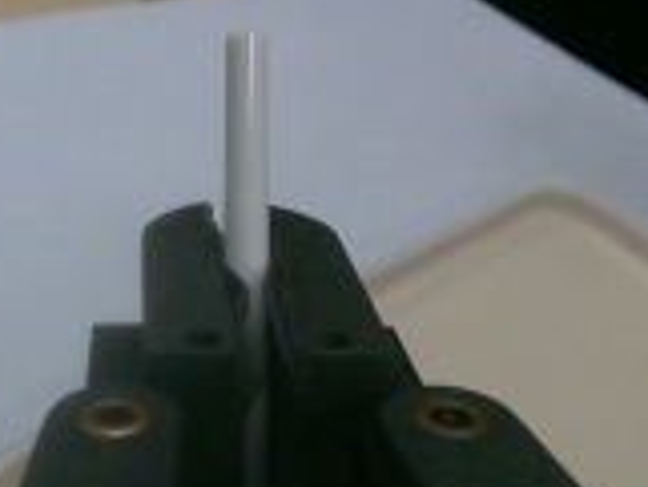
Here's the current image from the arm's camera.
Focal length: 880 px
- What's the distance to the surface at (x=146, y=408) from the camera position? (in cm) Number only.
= 7.0
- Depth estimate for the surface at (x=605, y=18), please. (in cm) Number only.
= 123.9
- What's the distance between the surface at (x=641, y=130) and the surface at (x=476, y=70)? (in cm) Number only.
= 11.4
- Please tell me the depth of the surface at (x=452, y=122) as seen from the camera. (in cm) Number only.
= 53.7
